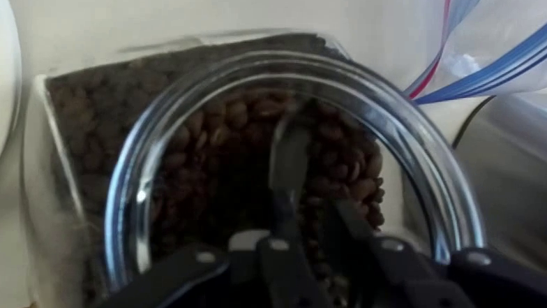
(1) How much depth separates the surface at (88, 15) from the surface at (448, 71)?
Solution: approximately 10 cm
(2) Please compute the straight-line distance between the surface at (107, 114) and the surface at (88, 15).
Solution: approximately 9 cm
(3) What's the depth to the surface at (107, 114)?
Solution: approximately 17 cm
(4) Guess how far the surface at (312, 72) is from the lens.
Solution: approximately 18 cm
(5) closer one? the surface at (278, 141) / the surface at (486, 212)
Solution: the surface at (278, 141)
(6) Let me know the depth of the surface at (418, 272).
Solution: approximately 12 cm
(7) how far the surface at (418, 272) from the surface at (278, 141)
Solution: approximately 7 cm
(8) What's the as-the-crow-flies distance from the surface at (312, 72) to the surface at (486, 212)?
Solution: approximately 33 cm
